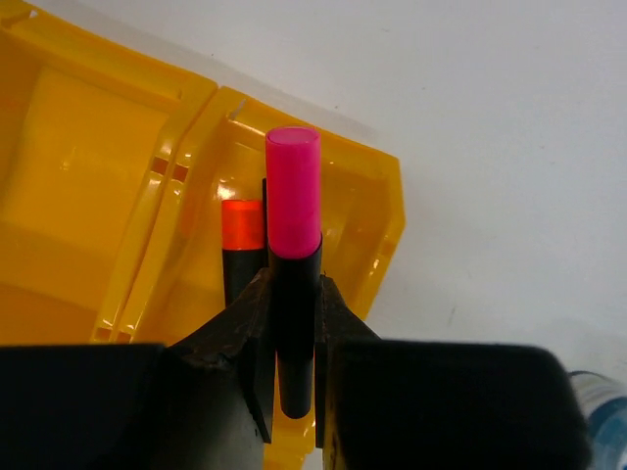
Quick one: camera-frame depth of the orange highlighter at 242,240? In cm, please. Close to 25.4 cm.
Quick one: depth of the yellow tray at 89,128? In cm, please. Close to 24.6 cm.
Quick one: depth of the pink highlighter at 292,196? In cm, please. Close to 9.8 cm.
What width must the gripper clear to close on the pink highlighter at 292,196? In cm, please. About 1.5 cm, judging by the image.
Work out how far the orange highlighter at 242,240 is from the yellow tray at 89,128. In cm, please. approx 12.2 cm
